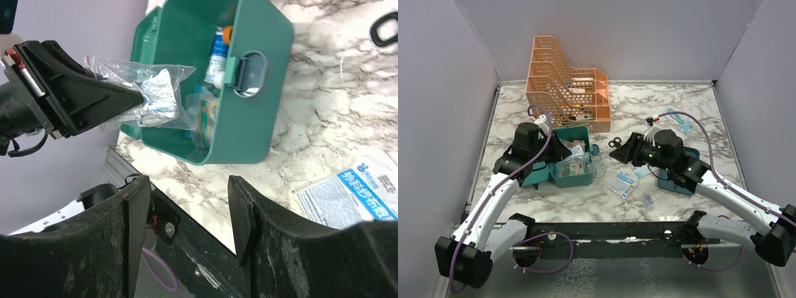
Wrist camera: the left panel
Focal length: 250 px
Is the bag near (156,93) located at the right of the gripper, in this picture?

No.

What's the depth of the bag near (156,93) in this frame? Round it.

~26 cm.

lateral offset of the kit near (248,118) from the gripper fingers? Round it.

Right: 7 cm.

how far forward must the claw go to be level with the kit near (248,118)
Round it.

~14 cm.

